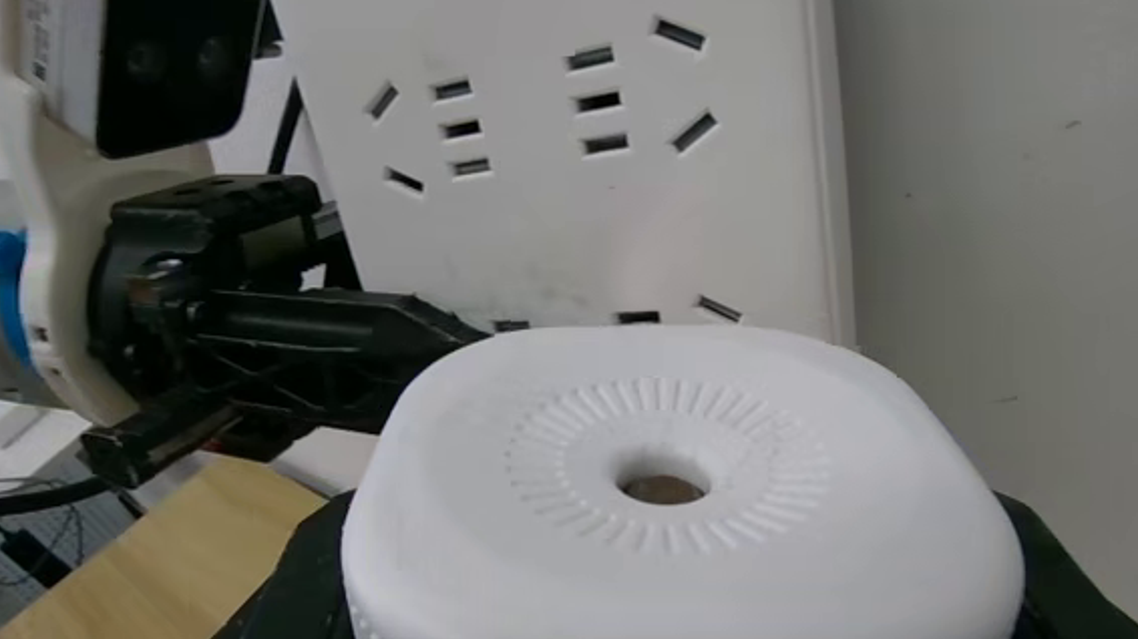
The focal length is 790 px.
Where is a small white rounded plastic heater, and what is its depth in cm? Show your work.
Position in the image: (684, 581)
Edge pixels: (352, 608), (1016, 608)
Span in the image = 1016 - 352 = 664 px
Real span ≈ 5.3 cm
Depth = focal length × real span / span in the image = 790 × 5.3 / 664 = 6.3 cm
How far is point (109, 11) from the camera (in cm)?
14.2
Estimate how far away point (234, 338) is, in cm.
15.6
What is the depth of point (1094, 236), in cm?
14.0
